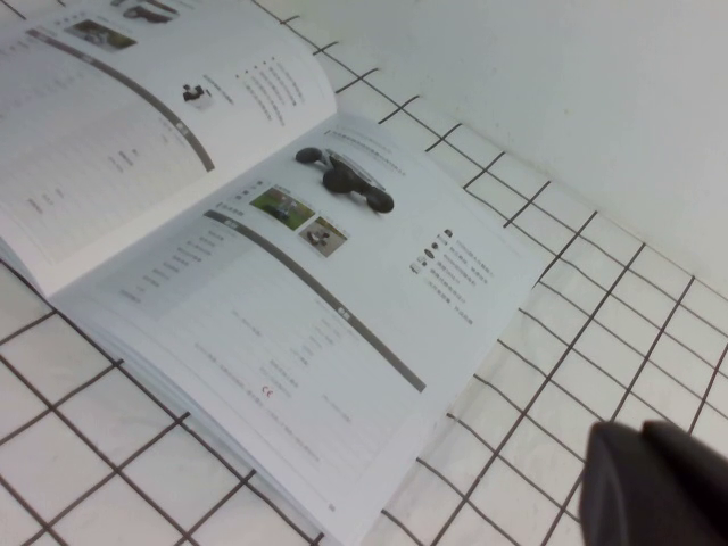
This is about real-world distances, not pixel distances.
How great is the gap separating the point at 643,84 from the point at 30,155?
0.42 meters

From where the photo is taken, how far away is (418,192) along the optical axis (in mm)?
519

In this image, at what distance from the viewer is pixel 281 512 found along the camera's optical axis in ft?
1.17

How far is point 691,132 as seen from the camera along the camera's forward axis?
0.51 metres

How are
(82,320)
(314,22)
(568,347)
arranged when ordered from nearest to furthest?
(82,320), (568,347), (314,22)

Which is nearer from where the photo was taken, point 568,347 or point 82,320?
point 82,320

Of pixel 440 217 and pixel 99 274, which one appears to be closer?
pixel 99 274

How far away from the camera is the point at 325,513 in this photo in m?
0.36

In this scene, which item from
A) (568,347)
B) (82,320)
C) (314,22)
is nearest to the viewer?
(82,320)

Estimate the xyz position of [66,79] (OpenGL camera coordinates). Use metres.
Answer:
(-0.192, 0.136, -0.454)

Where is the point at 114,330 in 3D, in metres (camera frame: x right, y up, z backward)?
(-0.129, -0.022, -0.362)

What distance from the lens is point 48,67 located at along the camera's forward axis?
0.46m

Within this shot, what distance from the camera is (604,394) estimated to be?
471mm

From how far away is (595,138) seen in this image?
1.830 feet

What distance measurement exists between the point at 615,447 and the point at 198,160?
1.290 feet

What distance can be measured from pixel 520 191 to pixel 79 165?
34.4cm

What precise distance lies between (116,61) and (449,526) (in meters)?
0.37

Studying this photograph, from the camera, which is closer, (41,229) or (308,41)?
(41,229)

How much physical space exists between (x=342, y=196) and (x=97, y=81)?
0.583 feet

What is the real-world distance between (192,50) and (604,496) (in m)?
0.47

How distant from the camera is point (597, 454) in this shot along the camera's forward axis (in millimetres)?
110

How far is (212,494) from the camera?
0.35 metres

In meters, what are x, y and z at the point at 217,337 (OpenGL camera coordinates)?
(-0.079, -0.027, -0.378)
